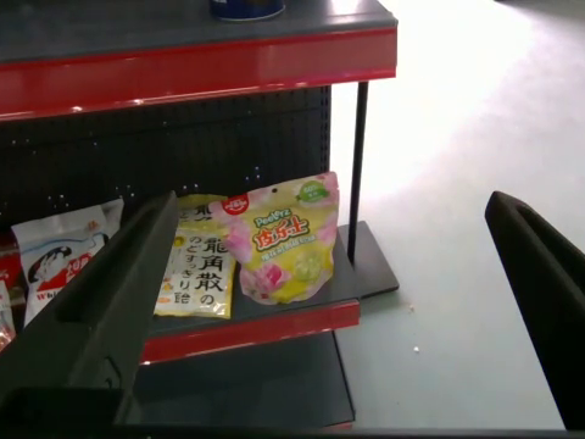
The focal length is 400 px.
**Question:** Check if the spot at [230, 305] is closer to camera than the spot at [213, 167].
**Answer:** yep

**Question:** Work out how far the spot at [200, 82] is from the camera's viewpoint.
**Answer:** about 31.7 cm

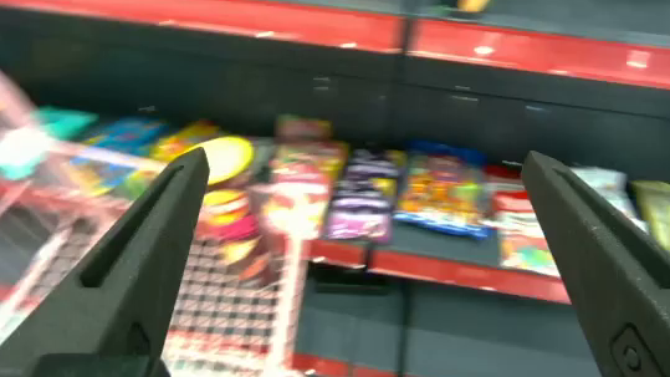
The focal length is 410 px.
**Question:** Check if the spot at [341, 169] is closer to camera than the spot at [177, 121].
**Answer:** yep

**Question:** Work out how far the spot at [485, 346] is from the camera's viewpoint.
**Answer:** about 102.8 cm

